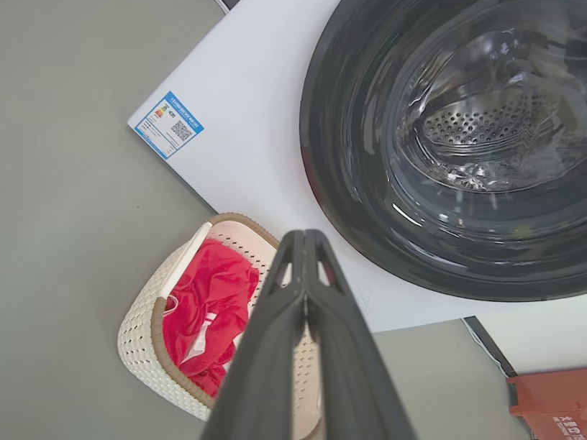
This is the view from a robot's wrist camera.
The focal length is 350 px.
pos of the blue-edged label relative to cam, x forward, y right, z up, in centimetres
(53.0, -20.7, 9.1)

